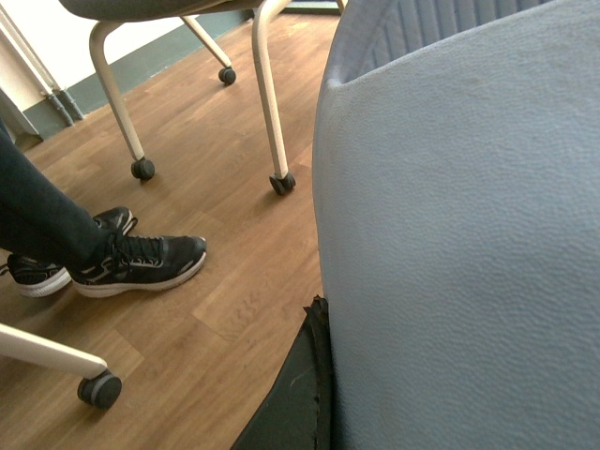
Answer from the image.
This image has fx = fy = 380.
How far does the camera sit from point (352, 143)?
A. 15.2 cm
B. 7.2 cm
B
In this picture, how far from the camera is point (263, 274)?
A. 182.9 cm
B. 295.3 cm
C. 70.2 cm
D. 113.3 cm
C
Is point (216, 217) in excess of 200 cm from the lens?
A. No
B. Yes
A
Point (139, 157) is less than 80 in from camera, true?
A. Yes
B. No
A
